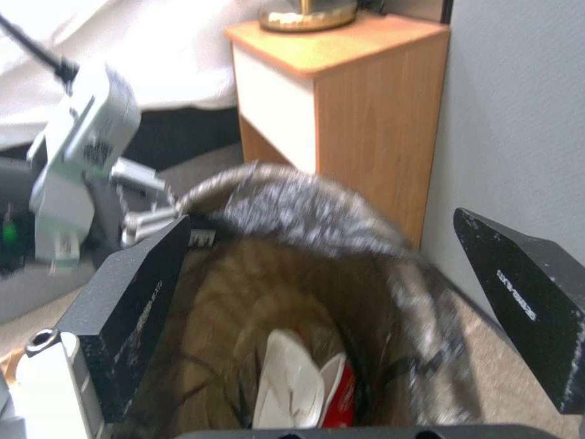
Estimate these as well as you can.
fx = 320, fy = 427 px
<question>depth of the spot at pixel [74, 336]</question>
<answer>7.0cm, roughly.</answer>
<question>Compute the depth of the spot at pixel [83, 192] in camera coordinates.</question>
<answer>About 23.3cm.</answer>
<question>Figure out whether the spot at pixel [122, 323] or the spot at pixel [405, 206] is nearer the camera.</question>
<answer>The spot at pixel [122, 323] is closer.</answer>
